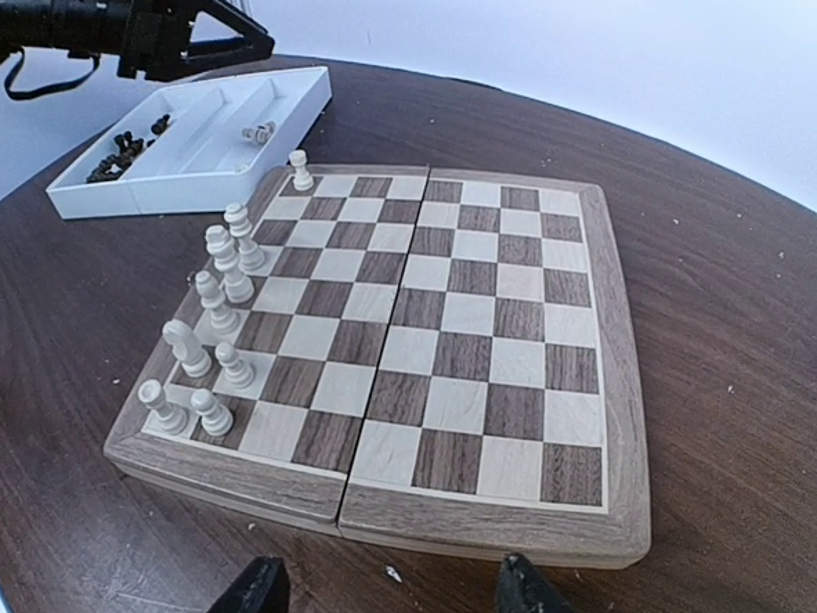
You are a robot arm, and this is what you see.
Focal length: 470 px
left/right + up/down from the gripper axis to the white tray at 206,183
Move the gripper 0.156 metres to the left and 0.051 metres up.
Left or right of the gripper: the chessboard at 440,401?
My answer: right.
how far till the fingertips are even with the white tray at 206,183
The white tray at 206,183 is 0.337 metres ahead.
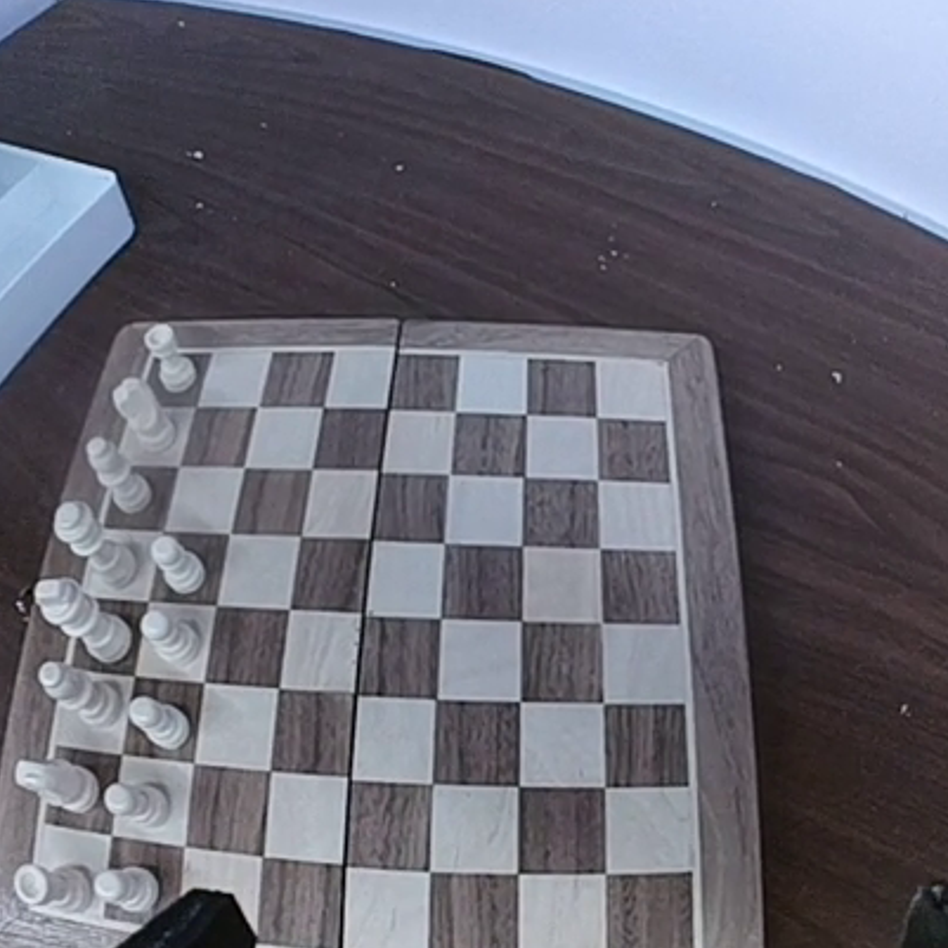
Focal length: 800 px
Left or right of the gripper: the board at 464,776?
My answer: left.
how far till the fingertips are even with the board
The board is 0.144 metres ahead.
